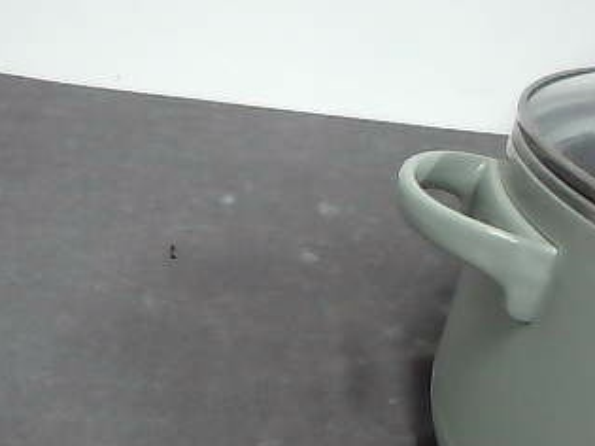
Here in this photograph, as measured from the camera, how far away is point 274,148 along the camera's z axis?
0.666 meters

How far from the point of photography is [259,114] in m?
0.736

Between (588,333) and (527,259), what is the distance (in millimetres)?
27

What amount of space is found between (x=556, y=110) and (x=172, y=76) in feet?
1.542

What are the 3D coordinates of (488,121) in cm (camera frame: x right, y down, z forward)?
(16.9, -8.9, 77.5)

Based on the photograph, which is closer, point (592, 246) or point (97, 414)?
point (592, 246)

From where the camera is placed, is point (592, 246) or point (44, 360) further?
point (44, 360)

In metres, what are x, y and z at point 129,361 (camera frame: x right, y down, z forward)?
(-0.075, 0.062, 0.378)

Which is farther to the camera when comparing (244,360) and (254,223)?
(254,223)

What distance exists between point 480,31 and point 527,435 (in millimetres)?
541

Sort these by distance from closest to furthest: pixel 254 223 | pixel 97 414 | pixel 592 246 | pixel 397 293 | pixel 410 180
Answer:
1. pixel 592 246
2. pixel 410 180
3. pixel 97 414
4. pixel 397 293
5. pixel 254 223

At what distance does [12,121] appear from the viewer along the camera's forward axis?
639 millimetres

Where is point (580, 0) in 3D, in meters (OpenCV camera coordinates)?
(0.233, -0.182, 0.731)

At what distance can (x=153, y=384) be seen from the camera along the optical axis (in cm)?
36.5

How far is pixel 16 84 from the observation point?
2.352 ft

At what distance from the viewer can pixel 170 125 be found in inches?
26.75

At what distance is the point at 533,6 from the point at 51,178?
0.421 m

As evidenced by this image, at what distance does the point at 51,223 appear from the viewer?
49.3 cm

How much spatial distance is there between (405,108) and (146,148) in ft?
0.818

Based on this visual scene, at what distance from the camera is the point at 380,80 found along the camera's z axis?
2.464 ft

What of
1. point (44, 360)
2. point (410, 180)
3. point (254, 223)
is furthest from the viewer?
point (254, 223)

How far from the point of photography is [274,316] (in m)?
0.433

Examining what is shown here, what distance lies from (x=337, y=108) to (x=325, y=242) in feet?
0.863
